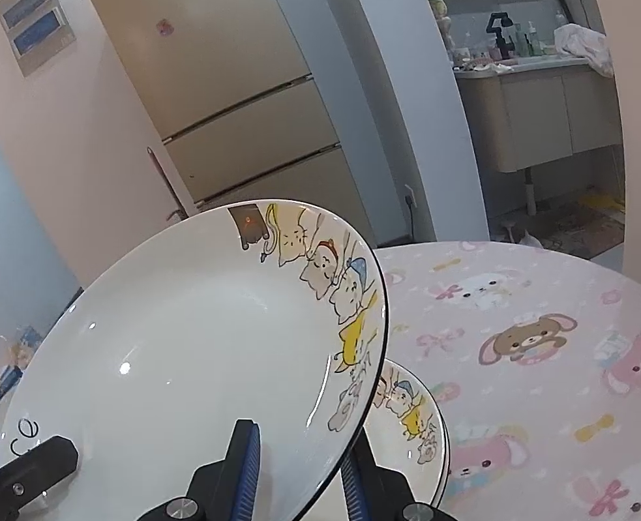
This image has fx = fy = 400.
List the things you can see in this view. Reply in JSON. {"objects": ["large white plate with cartoon animals", "second white plate with cartoon animals", "pink cartoon tablecloth", "black gripper fingers", "beige fridge", "sink cabinet", "black faucet", "bottles"]}
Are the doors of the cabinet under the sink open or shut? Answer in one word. Shut
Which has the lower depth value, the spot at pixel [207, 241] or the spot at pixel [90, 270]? The spot at pixel [207, 241].
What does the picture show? A gripper is in front of two white plates decorated with cartoon animals, by a table with a pink cartoon tablecloth, with a beige fridge and a sink in the background.
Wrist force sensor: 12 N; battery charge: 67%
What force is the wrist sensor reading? The wrist force sensor reads 12 N.
